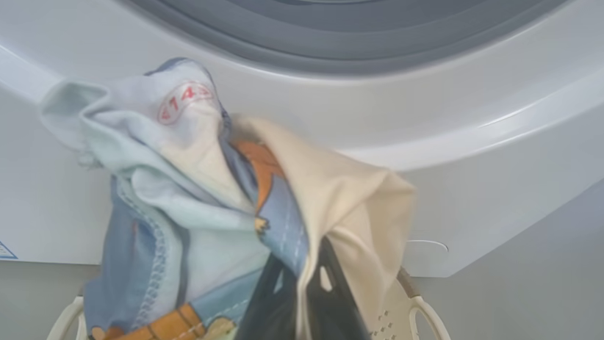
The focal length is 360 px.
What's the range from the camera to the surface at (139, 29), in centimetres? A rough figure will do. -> It's roughly 19 centimetres from the lens.
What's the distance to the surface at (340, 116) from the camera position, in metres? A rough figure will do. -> Close to 0.24 metres.
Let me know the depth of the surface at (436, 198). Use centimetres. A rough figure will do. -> Approximately 30 centimetres.
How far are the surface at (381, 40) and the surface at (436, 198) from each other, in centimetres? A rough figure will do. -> I'd say 15 centimetres.
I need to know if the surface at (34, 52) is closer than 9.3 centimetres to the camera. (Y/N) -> N.
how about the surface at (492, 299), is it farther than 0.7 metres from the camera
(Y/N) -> N.
